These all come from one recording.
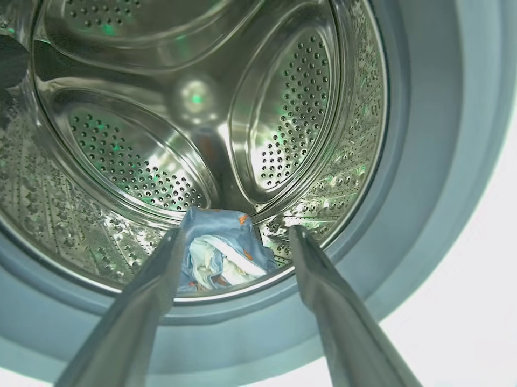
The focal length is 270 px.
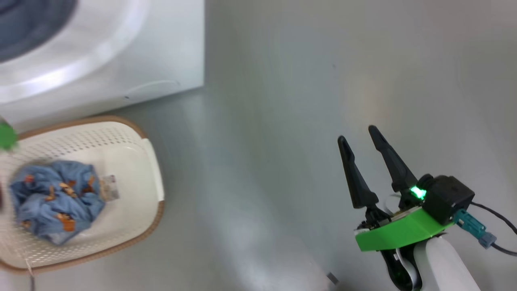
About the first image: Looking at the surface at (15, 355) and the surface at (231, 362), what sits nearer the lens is the surface at (15, 355).
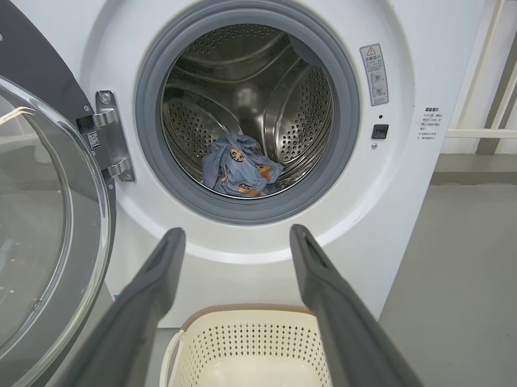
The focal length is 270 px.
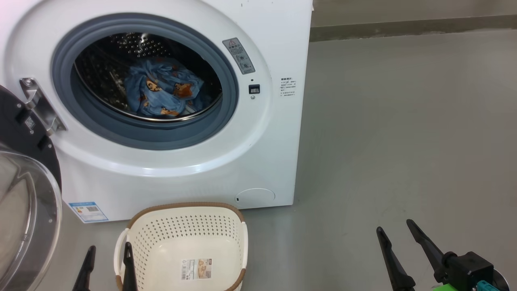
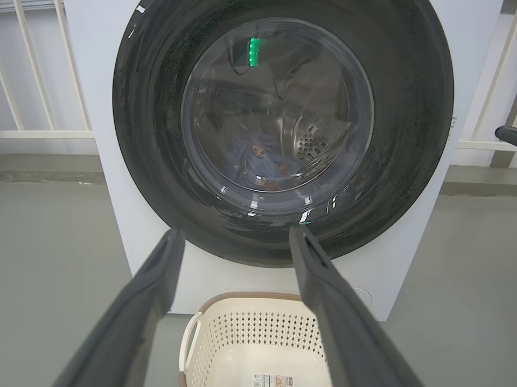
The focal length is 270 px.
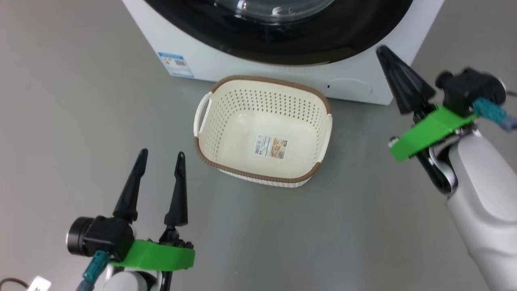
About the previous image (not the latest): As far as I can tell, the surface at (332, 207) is 43.4 cm from the camera.
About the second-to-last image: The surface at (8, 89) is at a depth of 103.2 cm.
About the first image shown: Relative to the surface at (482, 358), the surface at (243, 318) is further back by 5.8 cm.
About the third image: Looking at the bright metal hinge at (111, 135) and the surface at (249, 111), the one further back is the surface at (249, 111).
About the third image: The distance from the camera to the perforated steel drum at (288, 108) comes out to 64.2 cm.
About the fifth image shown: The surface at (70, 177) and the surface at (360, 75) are 134.8 cm apart.
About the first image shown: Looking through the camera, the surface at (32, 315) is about 16.3 cm away.
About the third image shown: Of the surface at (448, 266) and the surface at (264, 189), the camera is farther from the surface at (448, 266).
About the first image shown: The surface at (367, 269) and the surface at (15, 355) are 22.4 cm apart.
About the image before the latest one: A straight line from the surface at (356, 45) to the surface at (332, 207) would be 23.5 cm long.
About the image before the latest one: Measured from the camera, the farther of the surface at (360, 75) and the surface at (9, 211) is the surface at (9, 211).
